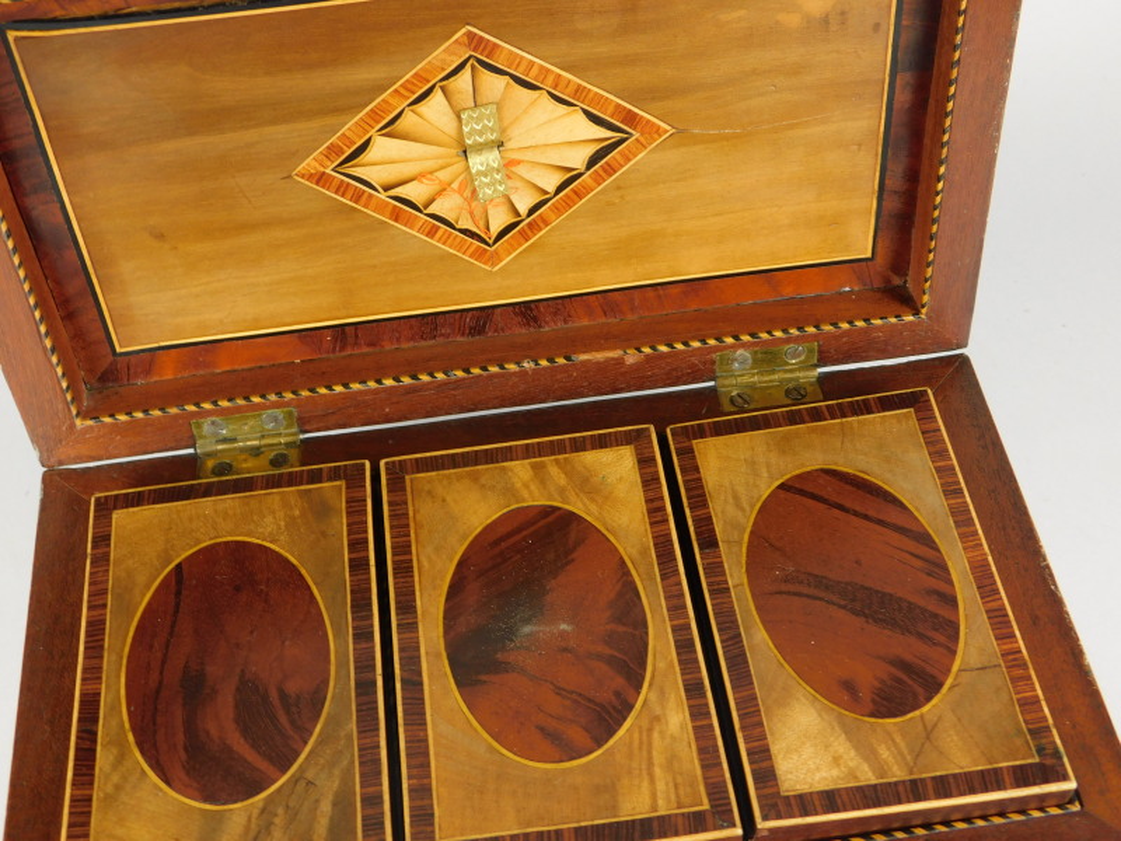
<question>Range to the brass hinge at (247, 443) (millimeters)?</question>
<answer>540</answer>
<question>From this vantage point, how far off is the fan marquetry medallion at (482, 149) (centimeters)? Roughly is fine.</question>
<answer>49</answer>
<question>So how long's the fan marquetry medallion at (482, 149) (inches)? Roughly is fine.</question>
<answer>4</answer>
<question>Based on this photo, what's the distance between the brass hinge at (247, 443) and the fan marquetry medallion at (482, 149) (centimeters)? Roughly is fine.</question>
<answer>12</answer>
